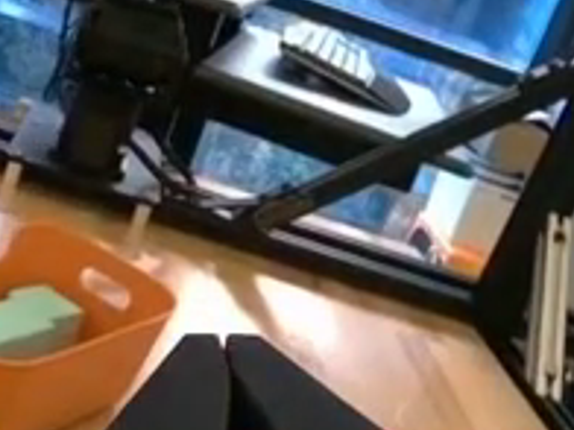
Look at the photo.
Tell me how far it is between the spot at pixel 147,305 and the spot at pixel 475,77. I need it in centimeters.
About 332.4 centimeters.
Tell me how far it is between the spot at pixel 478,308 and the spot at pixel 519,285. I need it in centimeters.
About 3.8 centimeters.
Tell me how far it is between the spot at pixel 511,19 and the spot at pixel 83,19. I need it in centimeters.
About 316.5 centimeters.
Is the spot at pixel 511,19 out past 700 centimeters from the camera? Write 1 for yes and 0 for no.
0
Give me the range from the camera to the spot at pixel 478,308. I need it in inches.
32.2 inches.
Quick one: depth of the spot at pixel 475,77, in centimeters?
367.2 centimeters, roughly.
